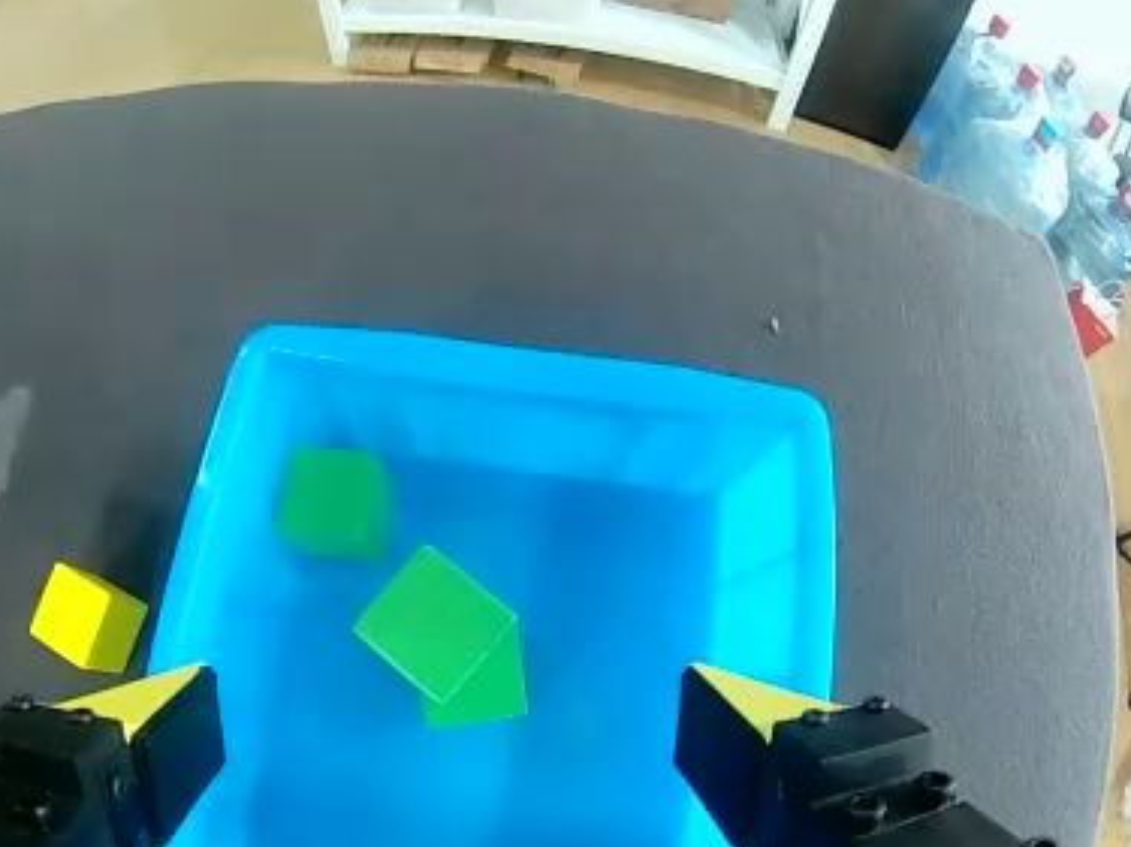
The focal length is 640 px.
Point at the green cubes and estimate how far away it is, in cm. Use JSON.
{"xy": [432, 622], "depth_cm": 14.9}
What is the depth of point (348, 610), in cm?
21.1
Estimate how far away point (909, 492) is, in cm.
21.9
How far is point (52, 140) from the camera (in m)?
0.335
